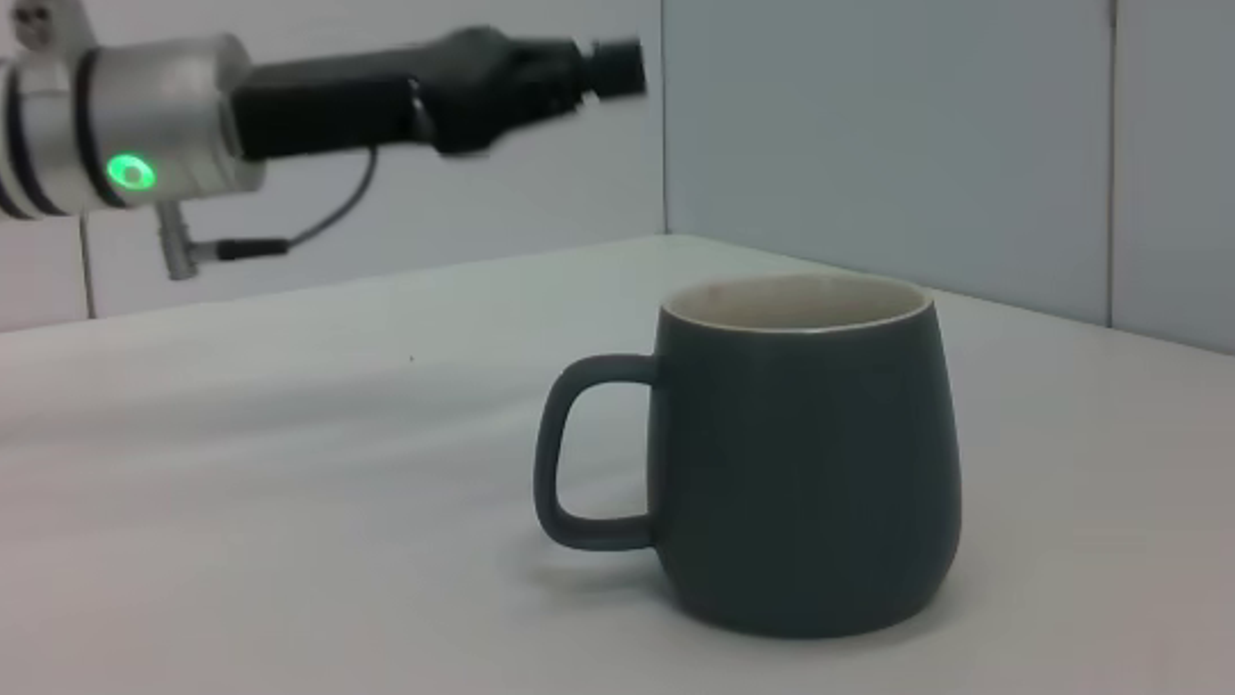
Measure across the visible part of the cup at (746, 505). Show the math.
Actual size: about 11.2 cm
Opposite edges: (738, 281), (752, 632)
Size in the image = sqrt((752 - 738)^2 + (632 - 281)^2) = 351 px
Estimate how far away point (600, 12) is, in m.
0.958
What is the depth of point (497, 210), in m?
0.943
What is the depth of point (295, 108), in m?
0.513
